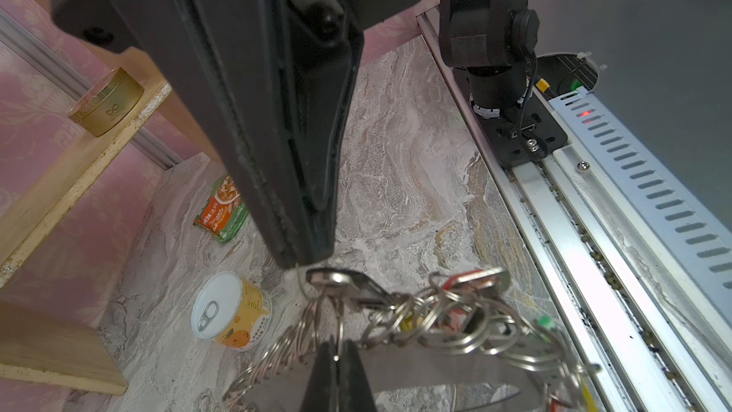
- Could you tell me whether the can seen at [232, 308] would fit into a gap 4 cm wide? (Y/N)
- N
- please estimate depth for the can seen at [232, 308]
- 34.8 cm
